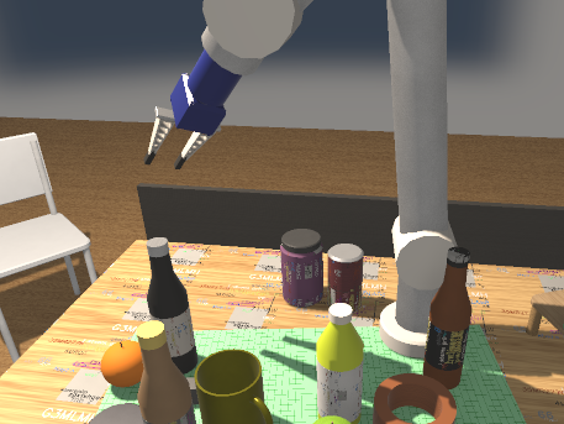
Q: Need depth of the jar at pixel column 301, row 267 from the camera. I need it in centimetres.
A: 91.9
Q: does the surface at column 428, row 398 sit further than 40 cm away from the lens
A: yes
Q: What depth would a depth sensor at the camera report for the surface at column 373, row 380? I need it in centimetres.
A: 77.6
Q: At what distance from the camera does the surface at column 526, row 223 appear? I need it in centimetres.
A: 107.4
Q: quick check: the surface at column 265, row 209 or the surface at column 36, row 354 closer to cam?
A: surface at column 36, row 354
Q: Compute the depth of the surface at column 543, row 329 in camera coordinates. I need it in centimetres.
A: 86.3
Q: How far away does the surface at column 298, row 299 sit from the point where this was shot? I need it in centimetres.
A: 95.2
